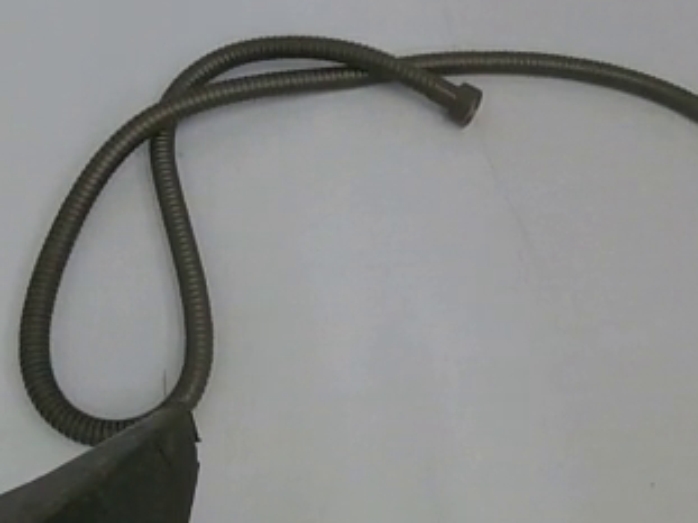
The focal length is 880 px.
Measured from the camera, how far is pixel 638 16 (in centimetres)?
57.0

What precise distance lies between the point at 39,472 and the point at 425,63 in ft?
1.012

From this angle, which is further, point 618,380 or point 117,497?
point 618,380

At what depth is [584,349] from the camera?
443 millimetres

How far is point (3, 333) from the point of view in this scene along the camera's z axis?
17.86 inches

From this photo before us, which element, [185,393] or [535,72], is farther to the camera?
[535,72]

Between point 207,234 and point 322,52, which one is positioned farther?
point 322,52

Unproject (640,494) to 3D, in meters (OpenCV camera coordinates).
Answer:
(0.140, 0.112, 0.402)

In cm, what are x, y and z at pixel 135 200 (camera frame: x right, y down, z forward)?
(-11.3, -3.2, 49.5)

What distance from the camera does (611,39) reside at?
1.833ft

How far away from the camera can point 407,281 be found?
1.531 feet

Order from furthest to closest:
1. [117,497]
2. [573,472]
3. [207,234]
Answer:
[207,234]
[573,472]
[117,497]

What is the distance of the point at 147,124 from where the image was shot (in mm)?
499

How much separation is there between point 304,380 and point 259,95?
0.178 metres

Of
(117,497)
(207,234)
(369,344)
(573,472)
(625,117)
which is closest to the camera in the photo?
(117,497)

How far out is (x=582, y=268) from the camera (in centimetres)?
46.9

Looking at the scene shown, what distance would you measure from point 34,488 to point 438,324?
349 millimetres

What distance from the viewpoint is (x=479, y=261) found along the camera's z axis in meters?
0.473

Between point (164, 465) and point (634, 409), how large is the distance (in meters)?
0.337

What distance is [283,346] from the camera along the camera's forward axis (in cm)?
44.8

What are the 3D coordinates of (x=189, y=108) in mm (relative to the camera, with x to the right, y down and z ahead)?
(-87, -84, 510)

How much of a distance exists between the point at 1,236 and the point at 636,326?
0.336 metres
